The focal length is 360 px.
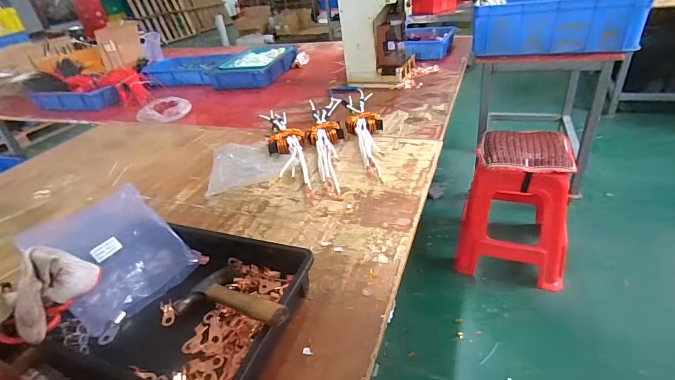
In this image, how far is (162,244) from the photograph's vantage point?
0.599 meters

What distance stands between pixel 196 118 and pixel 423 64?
849 millimetres

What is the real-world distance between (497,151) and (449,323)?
23.56 inches

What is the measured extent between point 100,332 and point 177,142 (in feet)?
2.006

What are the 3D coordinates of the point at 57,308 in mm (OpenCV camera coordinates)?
(-376, 159, 488)

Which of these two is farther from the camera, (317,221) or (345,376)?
(317,221)

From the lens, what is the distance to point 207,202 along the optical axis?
76.2 cm

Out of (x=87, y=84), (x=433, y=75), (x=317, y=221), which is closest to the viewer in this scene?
(x=317, y=221)

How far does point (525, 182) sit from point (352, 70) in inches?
27.12

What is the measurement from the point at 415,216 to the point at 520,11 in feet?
3.721

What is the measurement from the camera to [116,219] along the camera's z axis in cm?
61.3

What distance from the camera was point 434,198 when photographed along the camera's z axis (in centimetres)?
178.7

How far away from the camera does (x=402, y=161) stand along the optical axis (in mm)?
818

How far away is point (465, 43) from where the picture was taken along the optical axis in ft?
5.150

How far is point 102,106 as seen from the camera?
1344 millimetres

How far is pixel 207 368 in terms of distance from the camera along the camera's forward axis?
17.80 inches

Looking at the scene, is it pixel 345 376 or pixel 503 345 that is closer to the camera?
pixel 345 376

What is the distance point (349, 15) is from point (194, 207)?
80.7 centimetres

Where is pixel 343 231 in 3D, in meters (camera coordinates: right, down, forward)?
(0.011, 0.073, 0.647)

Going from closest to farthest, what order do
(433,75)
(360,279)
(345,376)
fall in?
(345,376) < (360,279) < (433,75)

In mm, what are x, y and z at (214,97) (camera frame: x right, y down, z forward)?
(-479, -362, 1410)

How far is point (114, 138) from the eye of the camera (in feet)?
3.566

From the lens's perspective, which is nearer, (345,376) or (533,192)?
(345,376)
